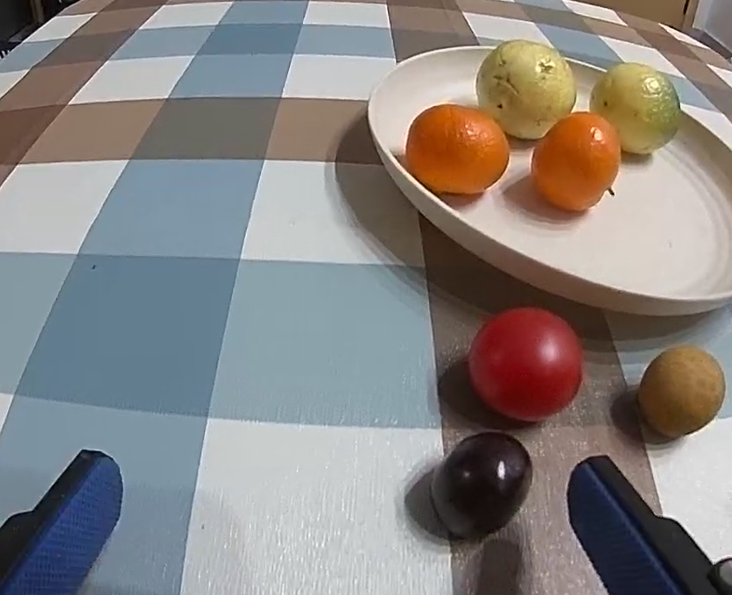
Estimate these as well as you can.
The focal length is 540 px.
The spot at (728, 449) has a depth from the camera of 14.5 centimetres.
From the lens, the spot at (276, 198) is about 21.4 centimetres away.
The spot at (457, 418) has a depth from the camera of 15.1 centimetres.
Of the two, the spot at (43, 506) and the spot at (285, 369), the farther is the spot at (285, 369).
